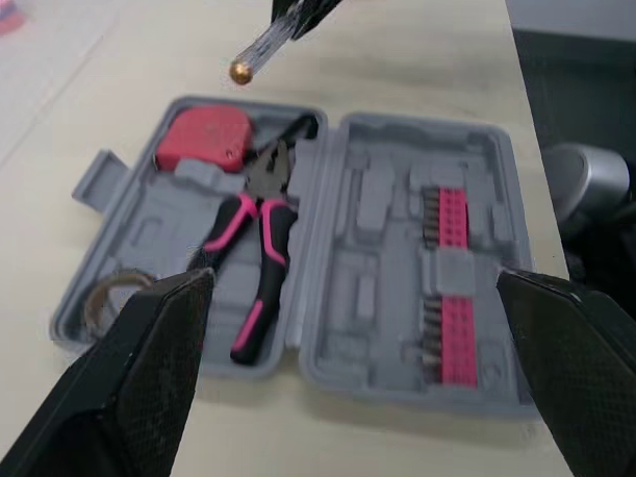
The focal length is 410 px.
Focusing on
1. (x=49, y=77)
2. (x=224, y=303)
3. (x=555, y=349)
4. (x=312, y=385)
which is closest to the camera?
(x=555, y=349)

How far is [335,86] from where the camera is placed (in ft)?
1.111

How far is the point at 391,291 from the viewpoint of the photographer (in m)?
0.225

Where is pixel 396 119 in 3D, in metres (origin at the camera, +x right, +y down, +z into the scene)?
(0.055, -0.084, 0.287)

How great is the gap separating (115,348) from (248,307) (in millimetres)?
154

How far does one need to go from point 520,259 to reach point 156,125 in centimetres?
27.1

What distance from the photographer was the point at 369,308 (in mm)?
216

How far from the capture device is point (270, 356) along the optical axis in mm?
196

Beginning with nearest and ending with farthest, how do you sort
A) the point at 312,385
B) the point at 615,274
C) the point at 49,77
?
1. the point at 312,385
2. the point at 615,274
3. the point at 49,77

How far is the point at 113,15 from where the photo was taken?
16.28 inches

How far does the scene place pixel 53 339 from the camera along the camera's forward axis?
0.650 feet

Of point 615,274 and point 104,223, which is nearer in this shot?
point 104,223

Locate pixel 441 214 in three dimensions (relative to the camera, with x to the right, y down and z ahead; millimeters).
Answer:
(75, -15, 244)

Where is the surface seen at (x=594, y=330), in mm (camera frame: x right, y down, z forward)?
(46, 15, 66)

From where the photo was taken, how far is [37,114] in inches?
12.74

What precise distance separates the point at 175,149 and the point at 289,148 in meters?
0.077

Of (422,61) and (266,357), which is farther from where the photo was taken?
(422,61)

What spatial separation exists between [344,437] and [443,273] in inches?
3.86

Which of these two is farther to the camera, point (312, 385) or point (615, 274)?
point (615, 274)

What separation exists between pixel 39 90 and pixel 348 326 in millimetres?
332

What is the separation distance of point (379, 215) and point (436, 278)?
0.052 meters

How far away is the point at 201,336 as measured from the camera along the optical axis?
0.090 m

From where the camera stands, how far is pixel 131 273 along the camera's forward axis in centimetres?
22.4
